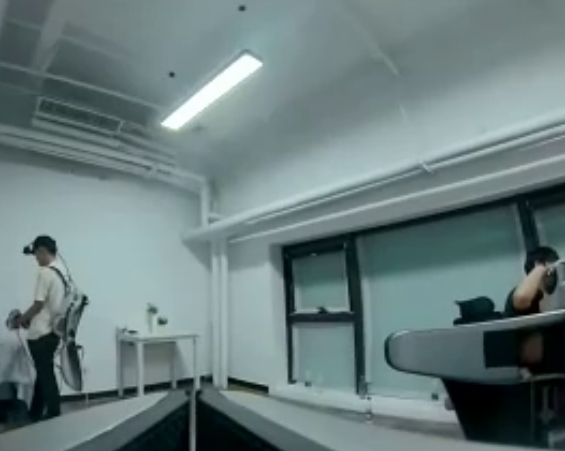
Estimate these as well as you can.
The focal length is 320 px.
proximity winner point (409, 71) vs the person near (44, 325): the person near (44, 325)
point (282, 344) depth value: 395 cm
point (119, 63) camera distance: 278 cm
